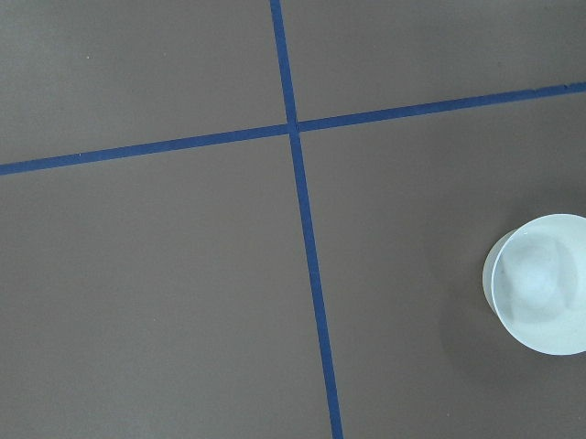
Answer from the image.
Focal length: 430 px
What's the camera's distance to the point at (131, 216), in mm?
Depth: 403 mm.
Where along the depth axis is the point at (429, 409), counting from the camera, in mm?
The depth is 398 mm.
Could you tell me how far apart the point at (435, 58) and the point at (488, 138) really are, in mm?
roughly 91 mm
